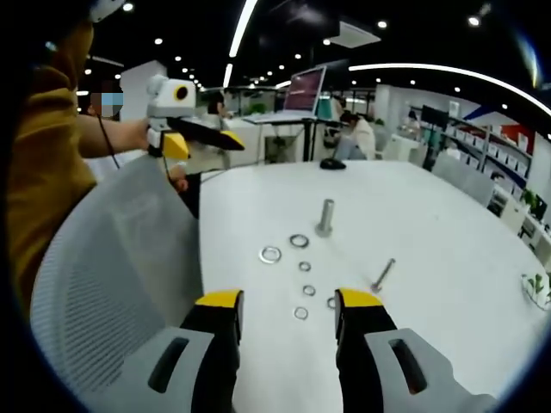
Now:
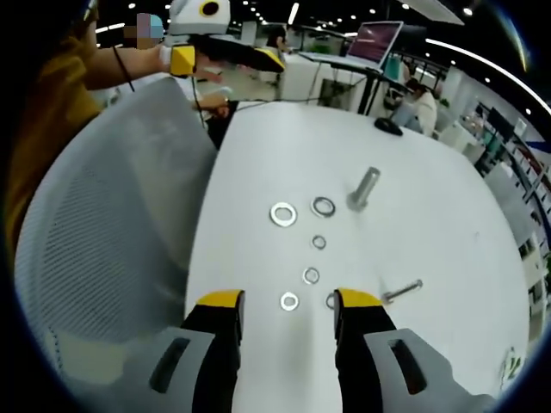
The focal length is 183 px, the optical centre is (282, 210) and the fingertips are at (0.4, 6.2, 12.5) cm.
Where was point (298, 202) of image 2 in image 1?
[278, 243]
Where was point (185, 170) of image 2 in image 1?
[171, 240]
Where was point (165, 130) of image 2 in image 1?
[153, 203]
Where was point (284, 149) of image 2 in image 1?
[253, 206]
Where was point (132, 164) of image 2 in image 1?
[125, 237]
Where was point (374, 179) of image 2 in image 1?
[331, 207]
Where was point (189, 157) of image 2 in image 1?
[172, 227]
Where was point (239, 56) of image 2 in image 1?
[208, 138]
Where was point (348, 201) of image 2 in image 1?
[317, 231]
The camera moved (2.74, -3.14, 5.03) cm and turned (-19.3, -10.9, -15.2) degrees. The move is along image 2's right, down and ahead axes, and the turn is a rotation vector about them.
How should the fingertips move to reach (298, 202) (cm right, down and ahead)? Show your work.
In image 1: (278, 243)
Lens distortion: small
Corrected for the turn = (278, 243) rotated by (19.3, 10.9, 15.2) degrees = (313, 184)
Disparity in y = 184 - 202 = -18 px
Pixels from centre = 184 - 210 = -26 px
Depth = (focal length * move down - pixels from centre * move ahead) / disparity = (183 * (-3.14) - (-26) * 5.03) / (-18) = (-574.62 - (-130.78)) / (-18) = -443.84 / (-18) = 24.7 cm
Right of the camera = (x - centre x) * depth / focal length = (298 - 282) * 24.7 / 183 = 2.2 cm
Down from the camera = (y - centre y) * depth / focal length = (202 - 210) * 24.7 / 183 = -1.1 cm
Offset = (right, down, depth) - fingertips = (2.2, -1.1, 24.7) - (0.4, 6.2, 12.5) = (1.8, -7.3, 12.2) cm
Between the fingers? no
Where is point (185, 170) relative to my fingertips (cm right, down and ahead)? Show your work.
In image 1: (171, 240)
Lens distortion: too large to triangulate
Estimated depth: about 24.7 cm
Right of the camera: about -14.8 cm
Down from the camera: about -6.1 cm
Offset = (right, down, depth) - fingertips = (-14.8, -6.1, 24.7) - (0.4, 6.2, 12.5) = (-15.2, -12.3, 12.2) cm
Between the fingers? no
